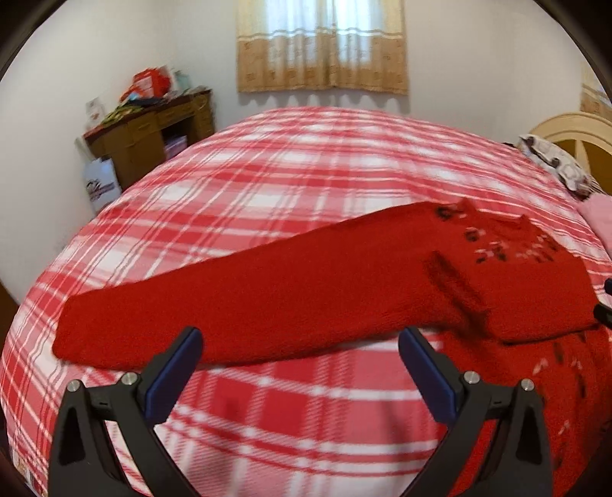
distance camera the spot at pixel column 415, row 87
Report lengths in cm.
141.6 cm
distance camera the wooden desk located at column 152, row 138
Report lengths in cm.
128.2 cm
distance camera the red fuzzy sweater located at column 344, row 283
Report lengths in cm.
21.0 cm
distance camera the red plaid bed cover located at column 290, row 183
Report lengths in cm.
37.6 cm
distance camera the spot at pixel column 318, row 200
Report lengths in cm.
33.6 cm
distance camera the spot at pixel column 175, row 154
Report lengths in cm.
164.1 cm
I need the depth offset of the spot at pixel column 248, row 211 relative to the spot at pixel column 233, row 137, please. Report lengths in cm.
-30.4 cm
